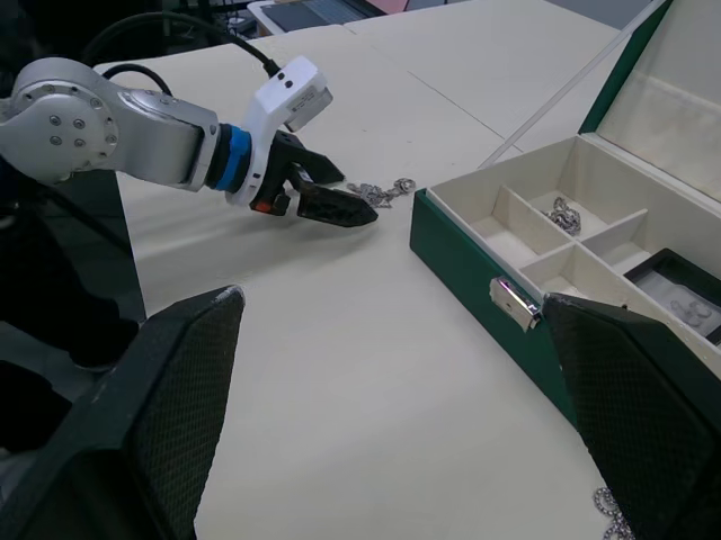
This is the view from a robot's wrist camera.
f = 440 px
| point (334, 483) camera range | 23.7 centimetres |
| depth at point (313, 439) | 25.3 centimetres |
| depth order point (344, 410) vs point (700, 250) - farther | point (700, 250) |
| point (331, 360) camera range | 29.0 centimetres |
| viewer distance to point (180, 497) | 6.7 centimetres |
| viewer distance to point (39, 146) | 24.7 centimetres |
